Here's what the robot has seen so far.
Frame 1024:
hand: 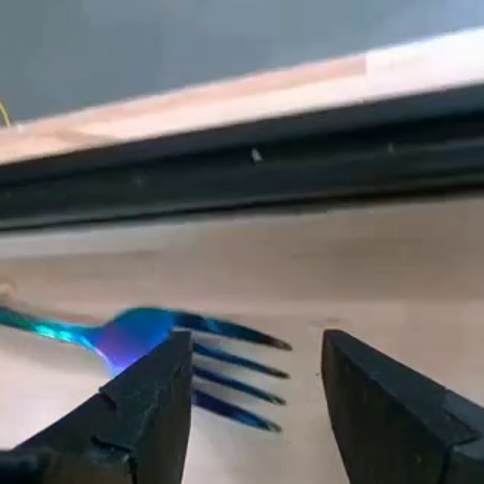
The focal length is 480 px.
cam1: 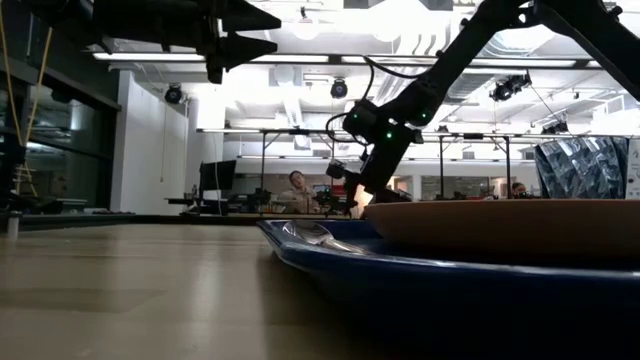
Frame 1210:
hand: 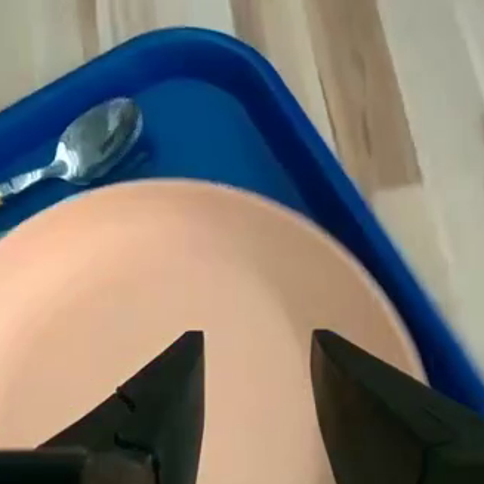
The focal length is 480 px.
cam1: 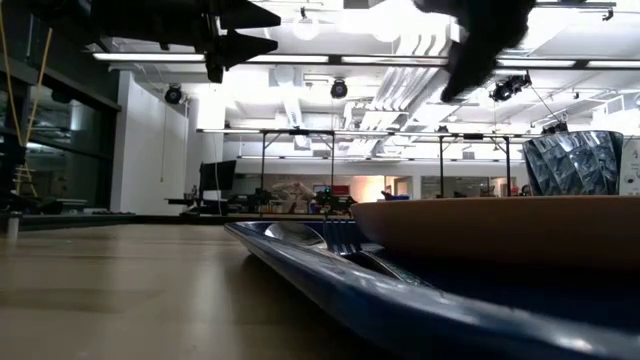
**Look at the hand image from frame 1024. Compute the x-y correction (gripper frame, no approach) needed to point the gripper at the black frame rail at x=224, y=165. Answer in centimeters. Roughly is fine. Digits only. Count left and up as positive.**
[1, 4]

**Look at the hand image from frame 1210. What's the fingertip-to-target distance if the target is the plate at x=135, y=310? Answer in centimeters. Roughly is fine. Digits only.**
16

